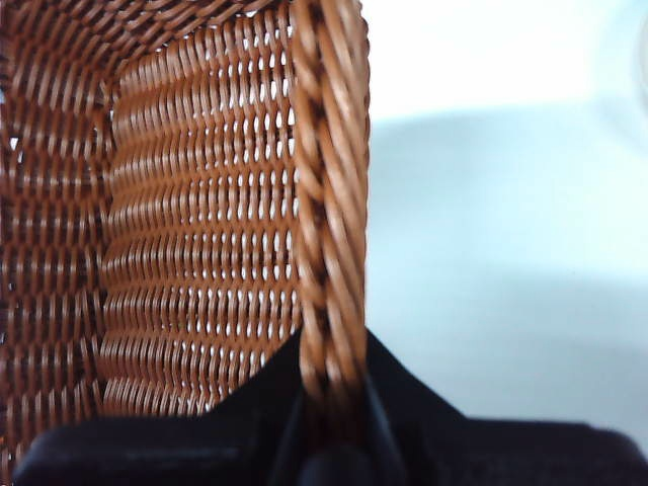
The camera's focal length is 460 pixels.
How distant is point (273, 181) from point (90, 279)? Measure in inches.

5.1 inches

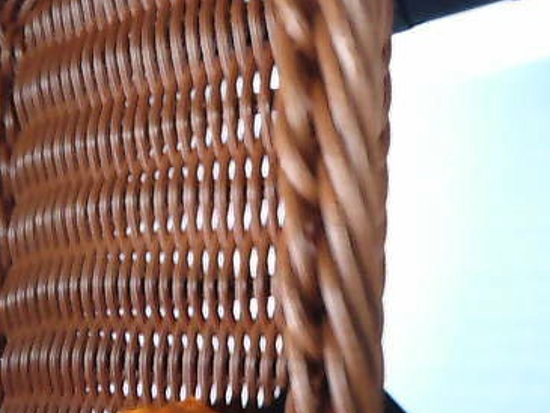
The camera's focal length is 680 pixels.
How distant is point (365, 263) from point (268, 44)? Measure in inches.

4.1 inches

